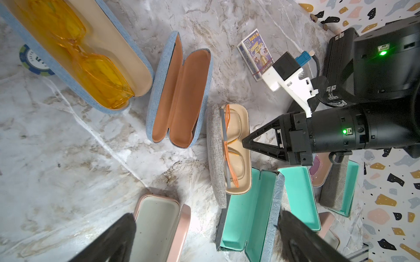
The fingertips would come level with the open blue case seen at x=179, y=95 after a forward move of 7.5 inches.
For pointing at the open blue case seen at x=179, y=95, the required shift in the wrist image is up.
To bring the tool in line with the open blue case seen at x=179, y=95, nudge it left.
